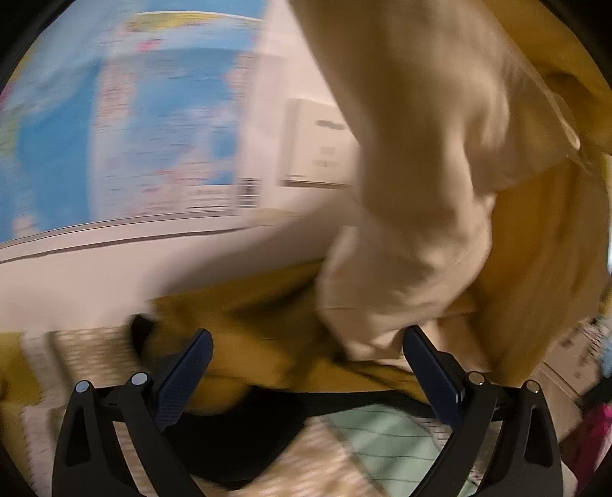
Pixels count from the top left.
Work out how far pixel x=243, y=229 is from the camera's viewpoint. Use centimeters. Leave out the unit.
20.7
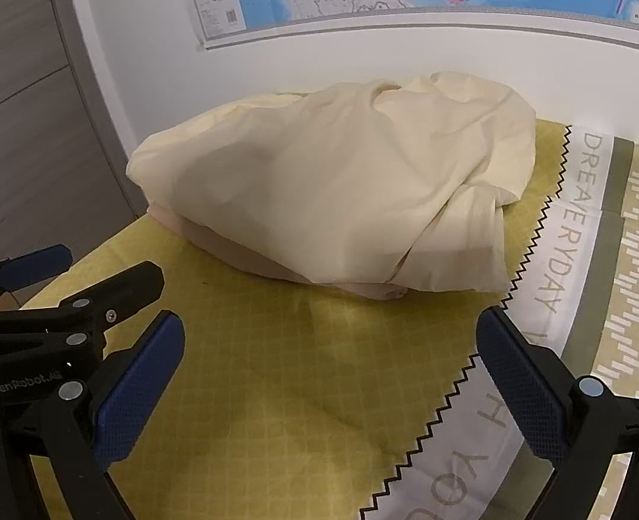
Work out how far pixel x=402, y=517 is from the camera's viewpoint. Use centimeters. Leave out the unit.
14.5
